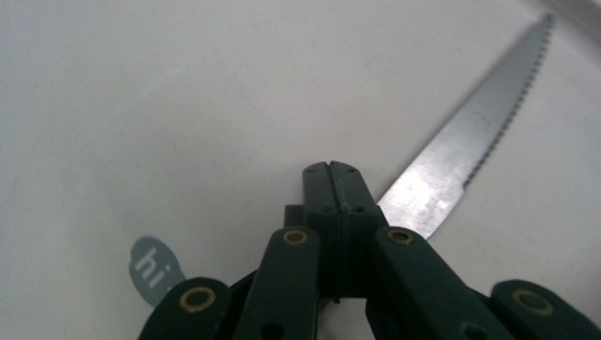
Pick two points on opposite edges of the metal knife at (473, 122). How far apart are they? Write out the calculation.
Physical size ≈ 1.8 cm
Edges: (457, 109), (497, 141)
Size in the image = √((497 − 457)² + (141 − 109)²) = 51 px
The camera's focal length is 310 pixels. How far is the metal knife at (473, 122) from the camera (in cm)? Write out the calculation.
Depth = focal length × physical size ÷ size in the image = 310 × 1.8 ÷ 51 = 10.9 cm
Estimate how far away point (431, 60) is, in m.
0.12
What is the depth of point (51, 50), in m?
0.14
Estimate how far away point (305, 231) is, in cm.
7.5
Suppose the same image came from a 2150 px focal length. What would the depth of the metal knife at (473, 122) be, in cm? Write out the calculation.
Depth = focal length × physical size ÷ size in the image = 2150 × 1.8 ÷ 51 = 75.9 cm
